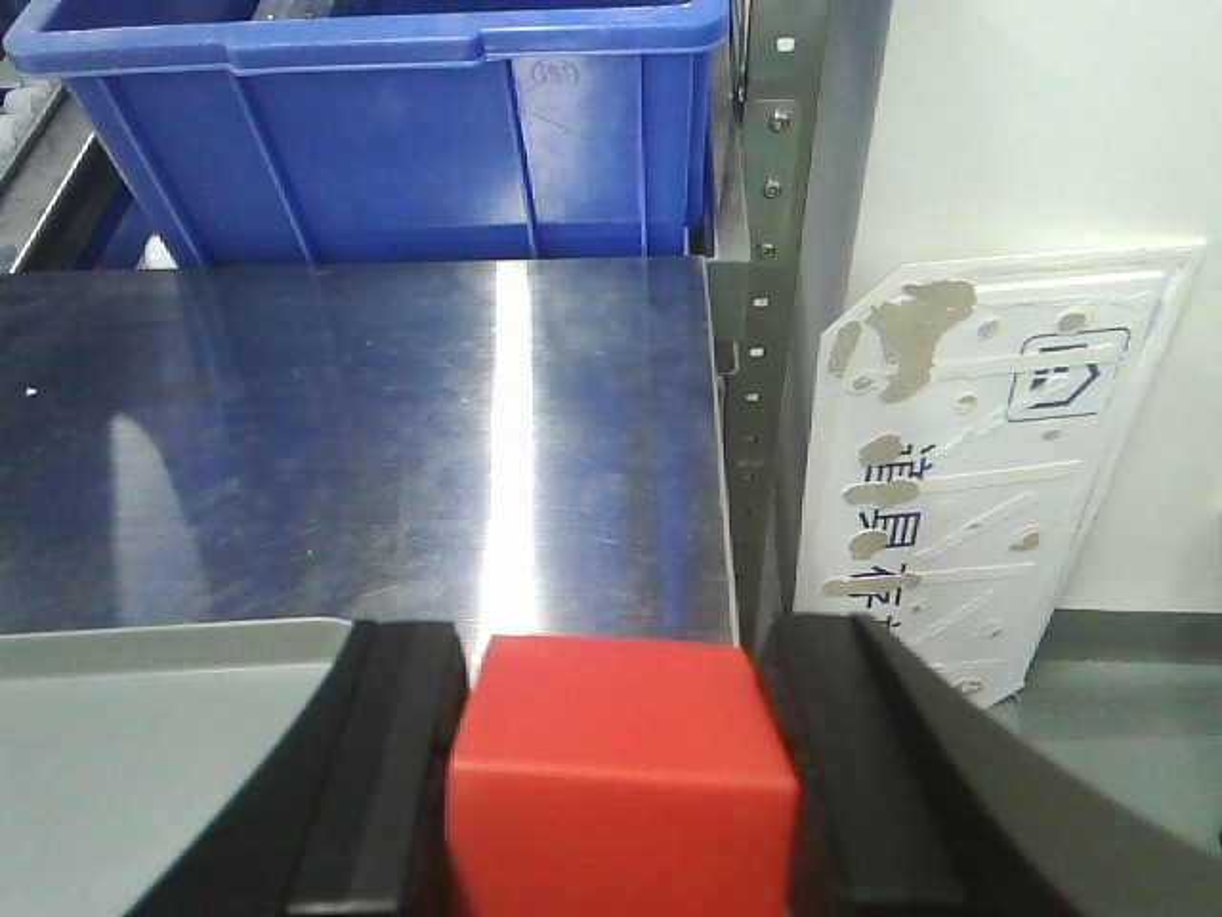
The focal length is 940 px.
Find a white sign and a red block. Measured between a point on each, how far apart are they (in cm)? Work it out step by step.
White sign: pixel (993, 461), depth: about 94.3 cm
Red block: pixel (615, 774), depth: about 8.6 cm
Offset across the image: about 37.8 cm
Depth offset = 94.3 - 8.6 = 85.7 cm
Total distance = sqrt(offset across the image^2 + depth offset^2) = sqrt(37.8^2 + 85.7^2) = 93.7 cm
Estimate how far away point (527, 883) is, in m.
0.089
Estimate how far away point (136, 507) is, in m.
0.430
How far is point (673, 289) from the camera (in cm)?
53.4
